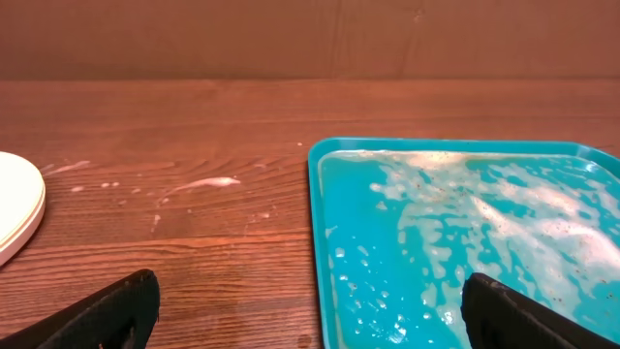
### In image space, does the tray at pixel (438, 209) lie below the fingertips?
No.

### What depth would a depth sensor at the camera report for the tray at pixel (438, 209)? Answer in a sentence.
The tray lies at roughly 33.8 cm from the camera.

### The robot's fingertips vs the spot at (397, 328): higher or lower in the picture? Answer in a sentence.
In the picture, the robot's fingertips appear higher than the spot at (397, 328).

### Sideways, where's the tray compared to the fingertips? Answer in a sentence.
The lateral move that lines the hand up with the tray is 13.7 cm right.

